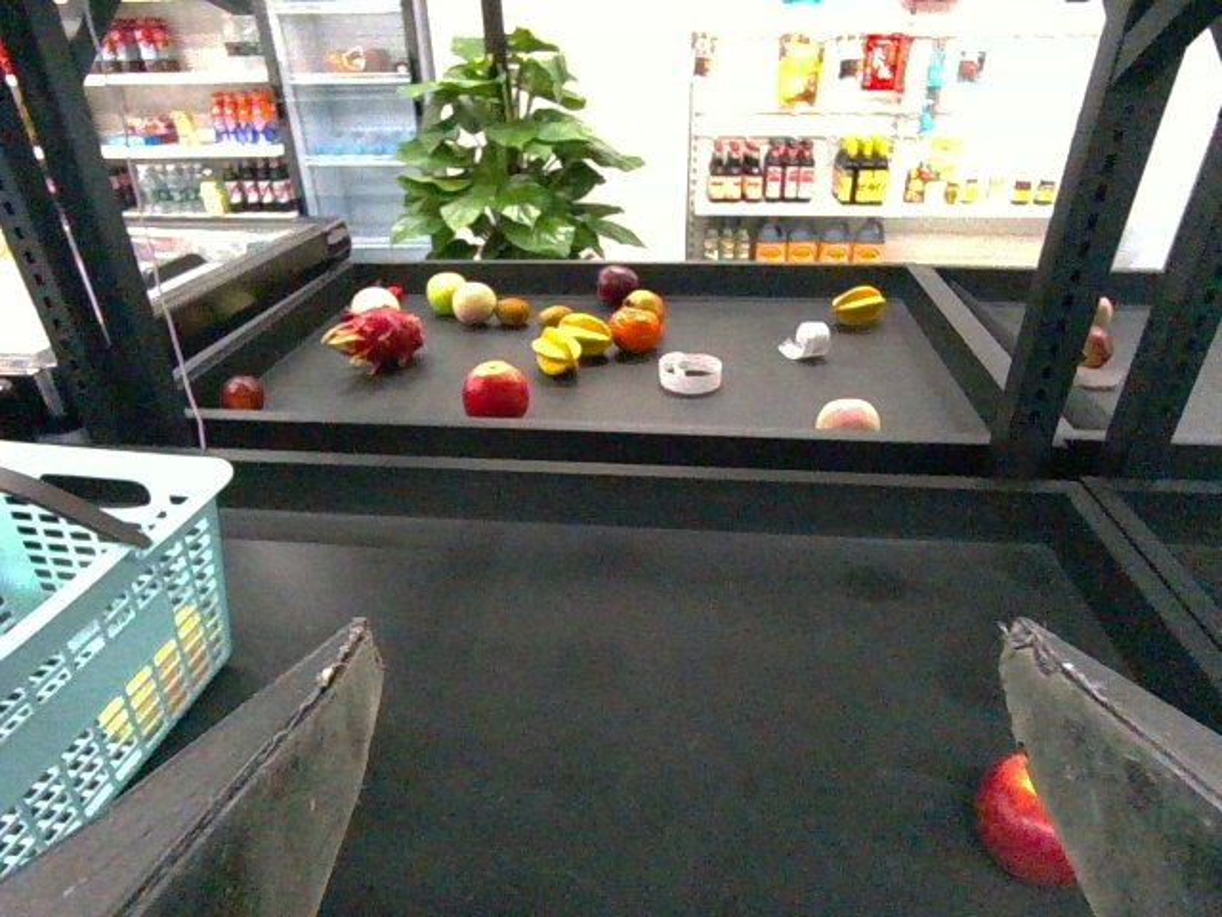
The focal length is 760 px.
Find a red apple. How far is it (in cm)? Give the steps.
Location: (493, 390)
Endpoints: (463, 388), (527, 388)
Span in pixels = 527 - 463 = 64 px
Real span ≈ 9.1 cm
Distance from the camera = focal length * real span / span in pixels = 760 * 9.1 / 64 = 108.1 cm
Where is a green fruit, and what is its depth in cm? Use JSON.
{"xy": [447, 281], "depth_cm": 147.9}
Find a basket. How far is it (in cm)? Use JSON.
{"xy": [111, 629], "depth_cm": 53.2}
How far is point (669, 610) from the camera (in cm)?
74.7
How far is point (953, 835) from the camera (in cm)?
54.1
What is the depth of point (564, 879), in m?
0.52
